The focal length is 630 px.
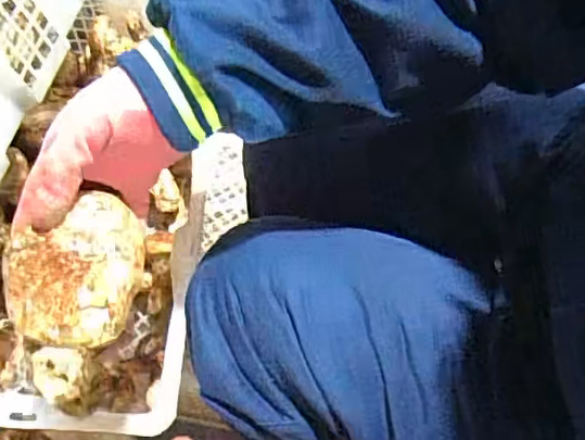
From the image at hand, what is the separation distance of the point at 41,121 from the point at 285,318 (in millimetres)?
366

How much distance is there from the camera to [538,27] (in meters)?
0.354

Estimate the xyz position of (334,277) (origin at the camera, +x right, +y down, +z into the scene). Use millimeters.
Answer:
(28, 39, 432)

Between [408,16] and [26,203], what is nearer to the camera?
[408,16]

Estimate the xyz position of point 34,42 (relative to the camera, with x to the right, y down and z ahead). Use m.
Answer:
(-0.209, -0.143, 0.495)

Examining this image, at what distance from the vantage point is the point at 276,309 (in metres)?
0.432

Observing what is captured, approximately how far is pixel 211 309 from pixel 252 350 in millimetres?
40

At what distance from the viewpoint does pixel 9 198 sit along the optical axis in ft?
2.058

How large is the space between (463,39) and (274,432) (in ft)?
0.942

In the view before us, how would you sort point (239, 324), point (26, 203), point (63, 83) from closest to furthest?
point (26, 203) → point (239, 324) → point (63, 83)

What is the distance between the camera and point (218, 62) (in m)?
0.344

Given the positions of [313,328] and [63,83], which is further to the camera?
[63,83]

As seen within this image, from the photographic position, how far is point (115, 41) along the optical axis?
2.257ft

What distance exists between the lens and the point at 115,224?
0.357 m

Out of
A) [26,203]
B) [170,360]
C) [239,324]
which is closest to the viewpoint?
[26,203]

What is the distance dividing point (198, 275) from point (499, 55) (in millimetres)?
242

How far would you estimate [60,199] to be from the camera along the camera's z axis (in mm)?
340

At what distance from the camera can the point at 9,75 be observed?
481mm

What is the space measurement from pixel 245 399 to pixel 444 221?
0.624 feet

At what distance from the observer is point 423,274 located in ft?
1.433

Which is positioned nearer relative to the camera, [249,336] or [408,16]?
[408,16]

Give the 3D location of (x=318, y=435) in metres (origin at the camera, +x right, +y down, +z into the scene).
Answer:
(0.018, 0.149, 0.447)

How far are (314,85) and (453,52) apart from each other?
83mm
